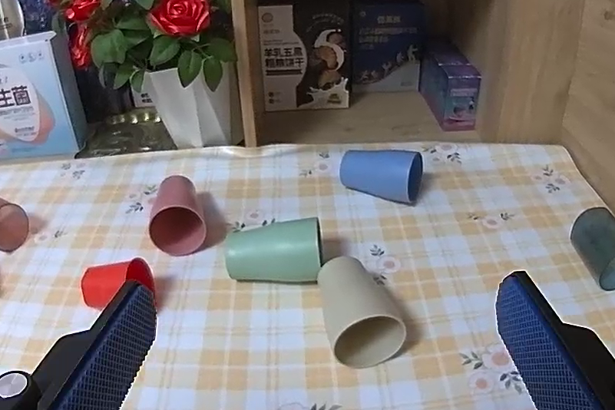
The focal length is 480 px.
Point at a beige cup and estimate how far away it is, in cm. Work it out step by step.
Location: (365, 342)
Opposite edges: (324, 322), (392, 299)
Apparent span = √((392 - 324)² + (322 - 299)²) = 72 px
Physical span ≈ 6.7 cm
Depth = focal length · physical span / apparent span = 480 · 6.7 / 72 = 44.7 cm
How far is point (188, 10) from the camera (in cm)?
58.5
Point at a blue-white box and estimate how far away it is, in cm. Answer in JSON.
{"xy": [15, 90], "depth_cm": 76.1}
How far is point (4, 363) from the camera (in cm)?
40.3
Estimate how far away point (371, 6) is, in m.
0.931
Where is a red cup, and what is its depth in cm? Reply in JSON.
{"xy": [100, 283], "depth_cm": 45.5}
